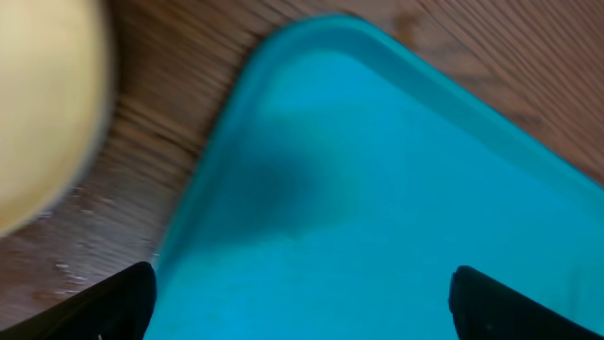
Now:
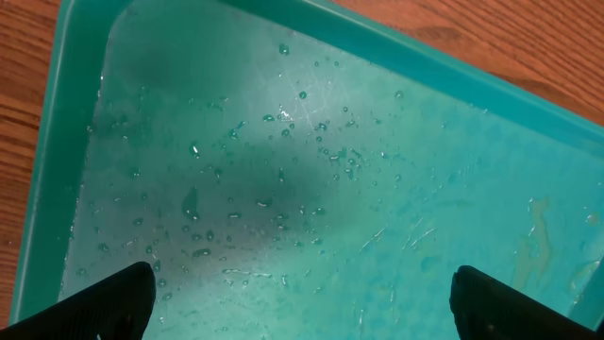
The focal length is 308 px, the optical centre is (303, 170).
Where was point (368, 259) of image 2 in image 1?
[425, 300]
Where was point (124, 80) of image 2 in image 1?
[268, 120]
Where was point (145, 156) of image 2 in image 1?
[268, 186]
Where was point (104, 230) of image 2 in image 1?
[214, 246]
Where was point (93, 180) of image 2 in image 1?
[219, 201]
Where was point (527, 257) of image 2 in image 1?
hidden
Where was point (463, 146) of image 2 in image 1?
[523, 214]
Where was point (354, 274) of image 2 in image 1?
[410, 312]
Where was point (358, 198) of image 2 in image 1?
[429, 247]
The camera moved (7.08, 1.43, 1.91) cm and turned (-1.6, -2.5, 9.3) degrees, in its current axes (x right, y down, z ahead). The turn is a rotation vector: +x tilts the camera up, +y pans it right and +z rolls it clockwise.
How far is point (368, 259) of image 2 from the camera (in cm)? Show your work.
In image 1: (425, 300)
Lens distortion: small
Without the rotation = (425, 300) rotated by (1.6, 2.5, -9.3) degrees = (458, 270)
Disparity in x = 458 − 368 = 90 px
Pixels from centre = 458 − 303 = 155 px
Depth = (focal length × move right − pixels from centre × move ahead) ÷ disparity = (308 × 7.08 − 155 × 1.91) ÷ 90 = (2180.64 − 296.05) ÷ 90 = 1884.59 ÷ 90 = 20.9 cm
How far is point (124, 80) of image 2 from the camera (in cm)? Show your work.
In image 1: (268, 120)
Lens distortion: small
Without the rotation = (268, 120) rotated by (1.6, 2.5, -9.3) degrees = (273, 117)
Disparity in x = 273 − 124 = 149 px
Pixels from centre = 273 − 303 = -30 px
Depth = (focal length × move right − pixels from centre × move ahead) ÷ disparity = (308 × 7.08 − (-30) × 1.91) ÷ 149 = (2180.64 − (-57.3)) ÷ 149 = 2237.94 ÷ 149 = 15.0 cm
